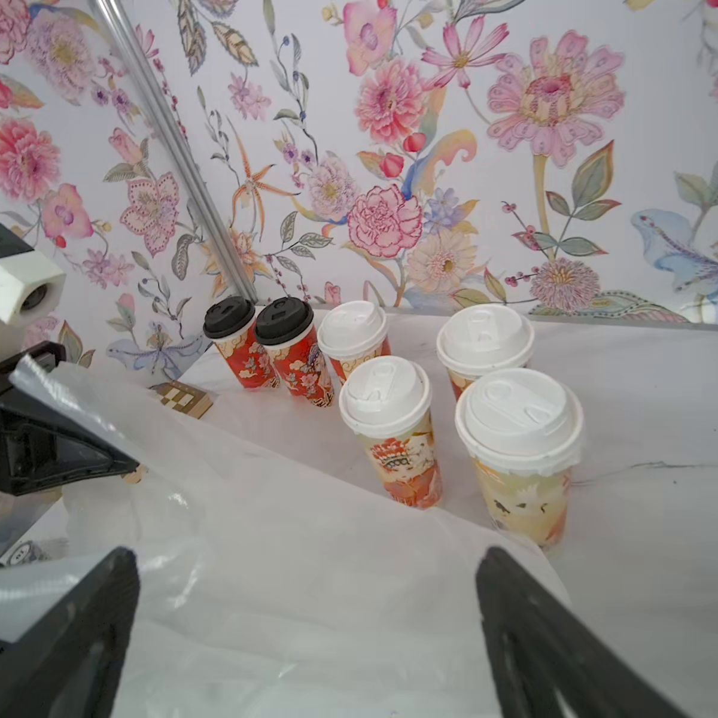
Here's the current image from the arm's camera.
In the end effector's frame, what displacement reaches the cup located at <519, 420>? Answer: Right 6 inches, down 4 inches and forward 7 inches
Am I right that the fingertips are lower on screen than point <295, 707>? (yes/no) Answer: No
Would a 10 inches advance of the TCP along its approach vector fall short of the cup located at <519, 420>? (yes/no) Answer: No
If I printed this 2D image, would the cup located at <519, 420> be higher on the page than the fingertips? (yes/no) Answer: Yes
